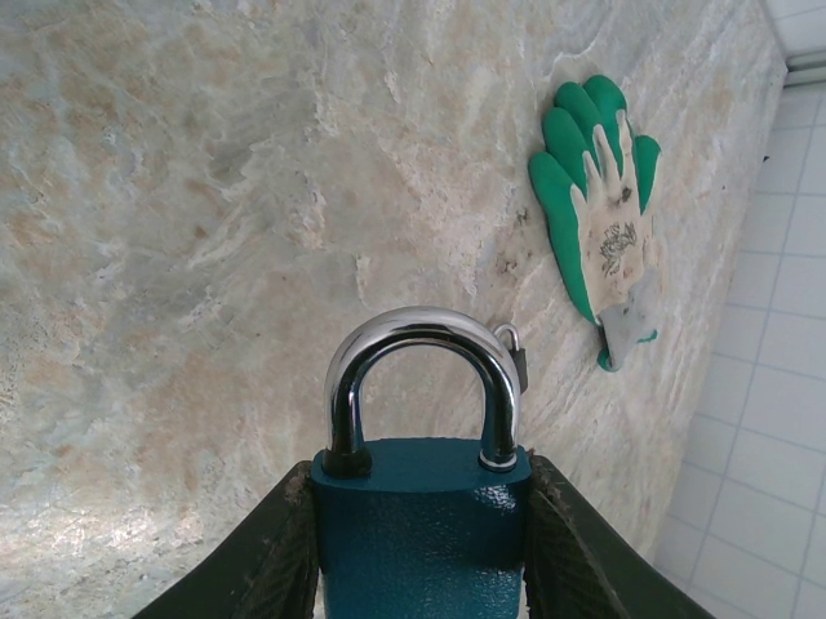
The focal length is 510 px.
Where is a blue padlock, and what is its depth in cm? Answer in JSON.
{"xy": [422, 515], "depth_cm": 8.3}
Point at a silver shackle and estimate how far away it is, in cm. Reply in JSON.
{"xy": [403, 328], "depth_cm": 8.0}
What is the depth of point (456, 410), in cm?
31.1
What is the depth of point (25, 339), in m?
0.168
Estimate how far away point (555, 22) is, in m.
0.310
